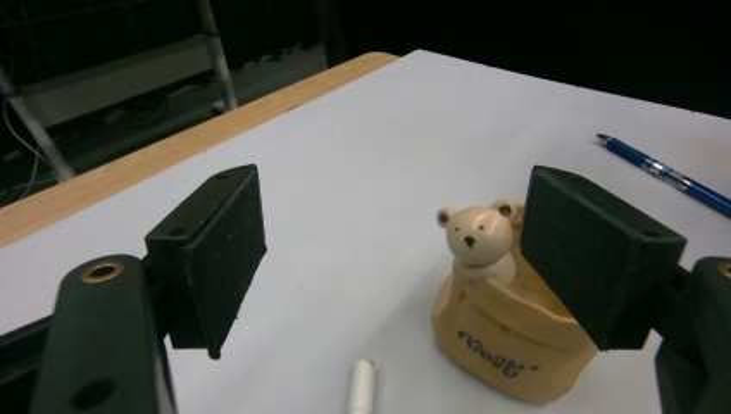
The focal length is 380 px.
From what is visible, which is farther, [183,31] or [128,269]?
[183,31]

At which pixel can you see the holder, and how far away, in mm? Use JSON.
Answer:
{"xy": [500, 351], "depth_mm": 176}

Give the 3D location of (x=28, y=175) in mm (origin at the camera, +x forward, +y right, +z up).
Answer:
(1474, -1337, 128)

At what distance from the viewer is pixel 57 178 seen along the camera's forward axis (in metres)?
1.425

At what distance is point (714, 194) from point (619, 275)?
323 millimetres

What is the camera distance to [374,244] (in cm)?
29.0

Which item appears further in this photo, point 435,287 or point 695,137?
point 695,137

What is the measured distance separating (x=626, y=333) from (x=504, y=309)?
0.084 meters

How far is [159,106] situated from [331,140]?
1858 mm

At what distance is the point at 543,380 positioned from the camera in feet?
0.573

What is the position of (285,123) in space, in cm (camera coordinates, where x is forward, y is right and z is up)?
(44.1, -9.4, 9.9)

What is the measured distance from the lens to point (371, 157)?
0.380m

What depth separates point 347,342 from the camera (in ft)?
0.746

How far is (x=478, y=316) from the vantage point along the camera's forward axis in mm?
176

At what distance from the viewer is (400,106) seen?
1.525ft

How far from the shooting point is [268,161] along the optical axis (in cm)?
38.3

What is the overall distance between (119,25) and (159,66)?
400 millimetres

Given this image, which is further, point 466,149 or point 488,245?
point 466,149
